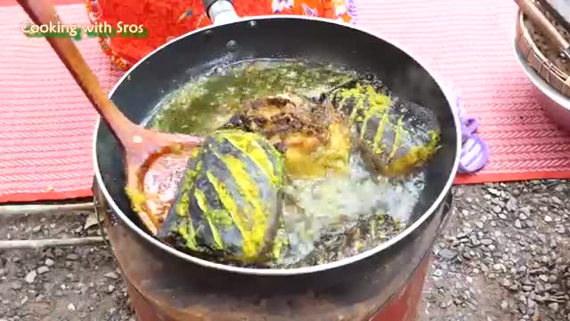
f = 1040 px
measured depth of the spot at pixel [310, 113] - 104.7 cm
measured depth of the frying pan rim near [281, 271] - 87.7 cm
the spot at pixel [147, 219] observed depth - 96.5 cm
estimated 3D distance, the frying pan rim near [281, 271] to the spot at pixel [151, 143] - 20.7 cm
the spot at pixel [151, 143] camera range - 99.9 cm
